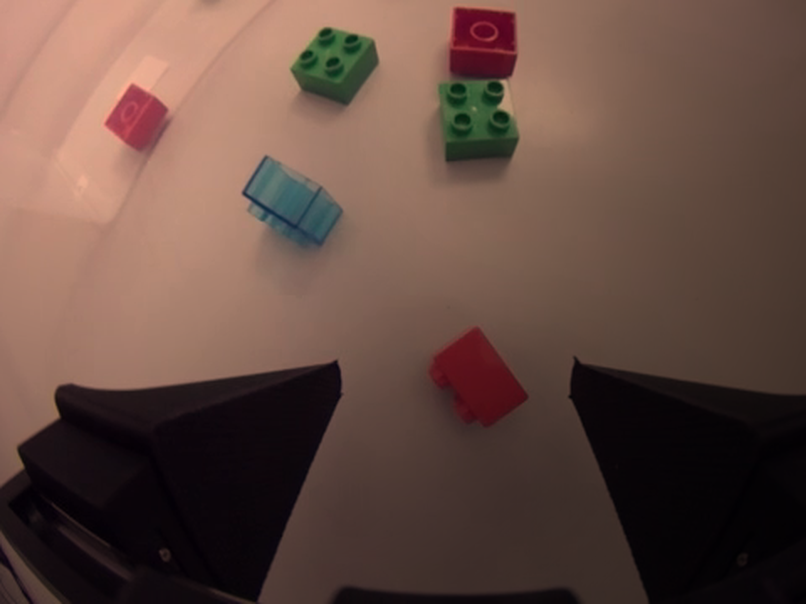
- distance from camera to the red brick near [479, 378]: 13 centimeters.
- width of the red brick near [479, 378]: 2 centimeters.
